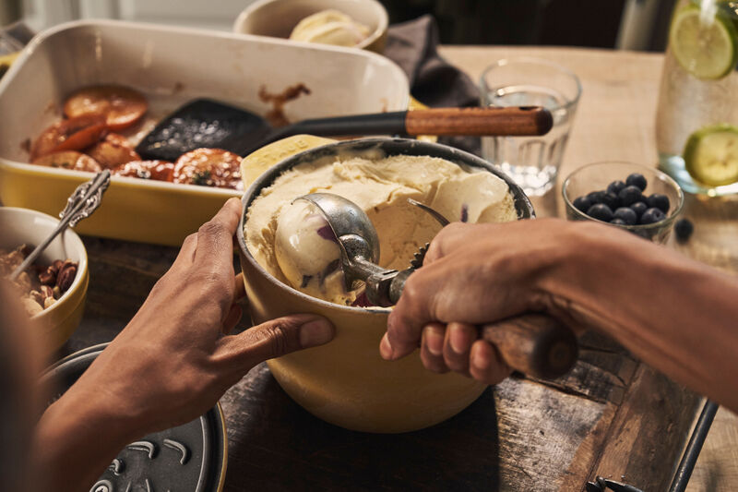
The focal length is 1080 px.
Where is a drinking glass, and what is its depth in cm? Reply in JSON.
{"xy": [529, 92], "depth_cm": 85.5}
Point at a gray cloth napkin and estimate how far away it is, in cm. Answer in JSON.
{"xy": [431, 73], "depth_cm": 89.3}
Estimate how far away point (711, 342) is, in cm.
45.9
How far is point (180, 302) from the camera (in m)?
0.545
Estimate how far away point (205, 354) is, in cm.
53.6
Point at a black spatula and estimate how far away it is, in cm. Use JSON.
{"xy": [257, 128], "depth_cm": 83.6}
